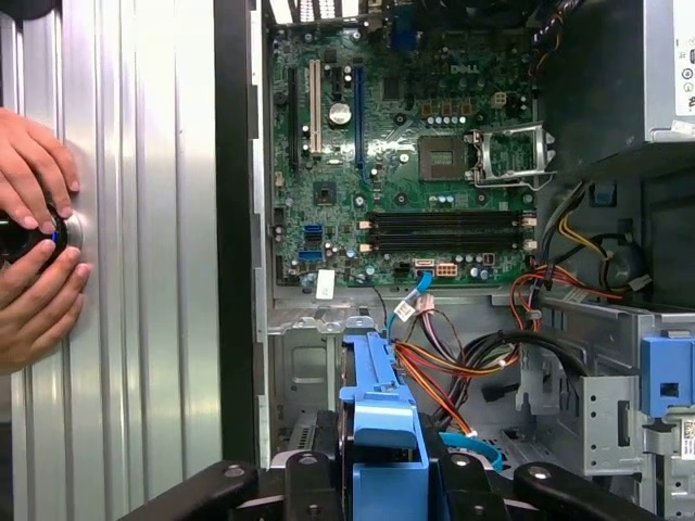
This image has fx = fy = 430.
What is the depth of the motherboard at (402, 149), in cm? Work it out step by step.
Actual size ≈ 22.2 cm
Opposite edges: (402, 41), (402, 283)
Apparent size = 283 - 41 = 242 px
Distance = focal length × actual size / apparent size = 430 × 22.2 / 242 = 39.4 cm
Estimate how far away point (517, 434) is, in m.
0.414
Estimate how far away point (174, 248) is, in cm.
42.6
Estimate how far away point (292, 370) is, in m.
0.420
